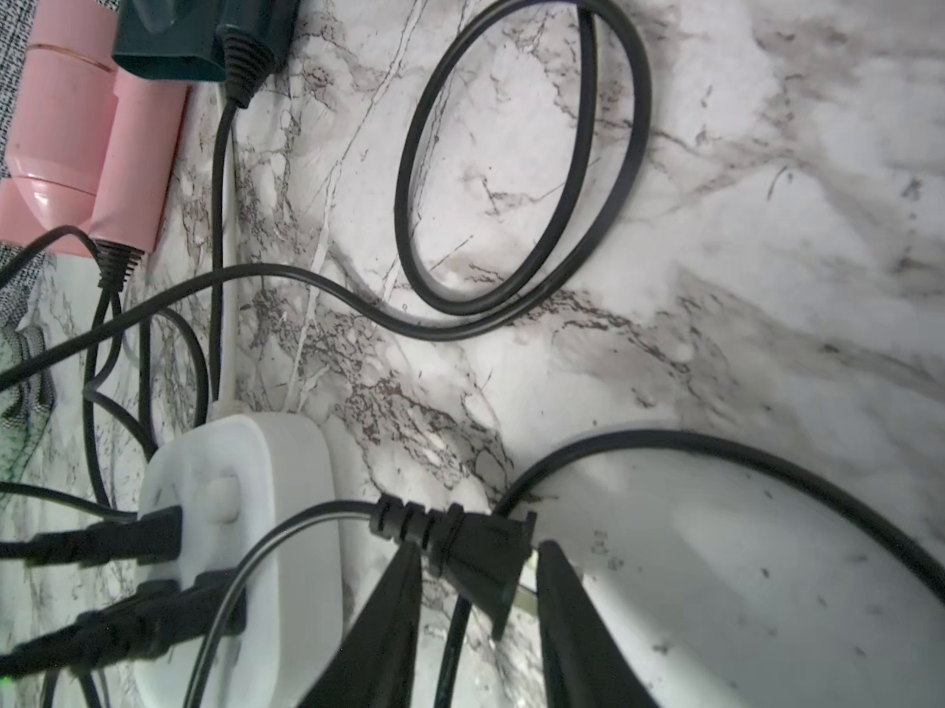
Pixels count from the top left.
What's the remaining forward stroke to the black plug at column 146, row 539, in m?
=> 0.039
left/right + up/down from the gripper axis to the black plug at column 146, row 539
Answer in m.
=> left 0.126; down 0.040
